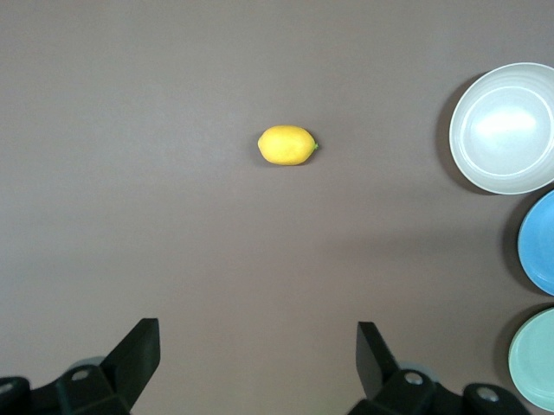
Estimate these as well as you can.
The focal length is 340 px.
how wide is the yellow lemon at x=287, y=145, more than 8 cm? no
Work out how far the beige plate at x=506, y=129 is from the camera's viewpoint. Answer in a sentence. The beige plate at x=506, y=129 is at a depth of 52.5 cm.
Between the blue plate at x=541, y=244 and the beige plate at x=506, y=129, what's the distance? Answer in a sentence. A straight line from the blue plate at x=541, y=244 to the beige plate at x=506, y=129 would be 19.9 cm long.
